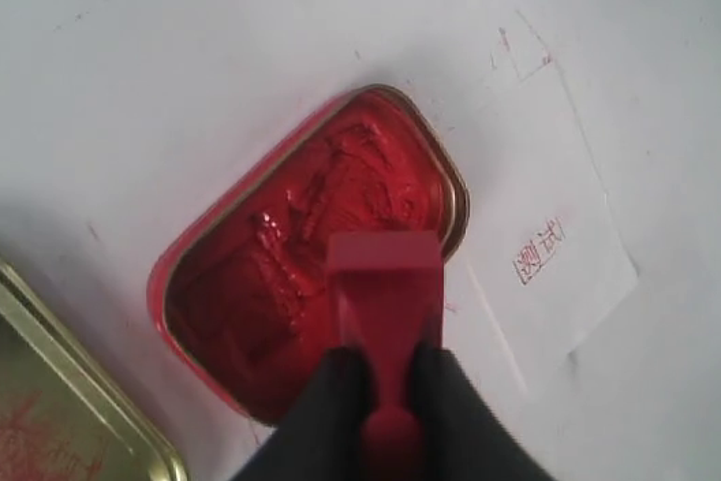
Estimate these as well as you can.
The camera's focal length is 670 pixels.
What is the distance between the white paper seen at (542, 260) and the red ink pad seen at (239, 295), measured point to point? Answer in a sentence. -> The distance of the white paper seen at (542, 260) from the red ink pad seen at (239, 295) is about 6.9 inches.
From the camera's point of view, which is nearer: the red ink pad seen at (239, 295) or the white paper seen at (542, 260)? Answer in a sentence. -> Of the red ink pad seen at (239, 295) and the white paper seen at (542, 260), the one in front from the camera's view is the red ink pad.
